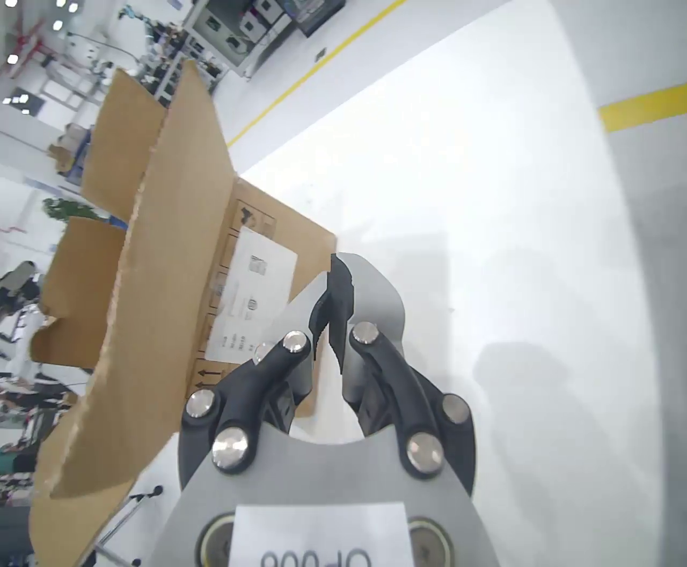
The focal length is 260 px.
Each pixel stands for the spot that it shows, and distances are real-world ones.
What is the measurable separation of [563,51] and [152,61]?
235.03 inches

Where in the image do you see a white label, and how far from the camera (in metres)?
[251,296], 0.265 metres

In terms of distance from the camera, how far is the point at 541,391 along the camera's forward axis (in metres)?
0.175

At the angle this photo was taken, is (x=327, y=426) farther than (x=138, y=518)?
No

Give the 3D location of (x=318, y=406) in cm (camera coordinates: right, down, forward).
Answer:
(-1.9, 15.5, 30.4)

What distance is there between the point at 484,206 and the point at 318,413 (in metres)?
0.286

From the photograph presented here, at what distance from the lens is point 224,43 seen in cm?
285.0

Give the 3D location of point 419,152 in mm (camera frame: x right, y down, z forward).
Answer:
(105, -152, 312)

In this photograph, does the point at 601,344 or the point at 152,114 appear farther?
the point at 152,114

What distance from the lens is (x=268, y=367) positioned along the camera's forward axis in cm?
7.7

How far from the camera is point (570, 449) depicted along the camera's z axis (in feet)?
0.508

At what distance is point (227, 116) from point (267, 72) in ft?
2.773

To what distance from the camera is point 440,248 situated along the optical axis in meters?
0.260

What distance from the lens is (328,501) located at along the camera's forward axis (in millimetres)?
52

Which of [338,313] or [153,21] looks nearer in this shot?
[338,313]

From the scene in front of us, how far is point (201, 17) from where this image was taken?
8.703 ft

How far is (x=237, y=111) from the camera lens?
3.091 meters

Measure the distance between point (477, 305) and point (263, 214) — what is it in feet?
0.760
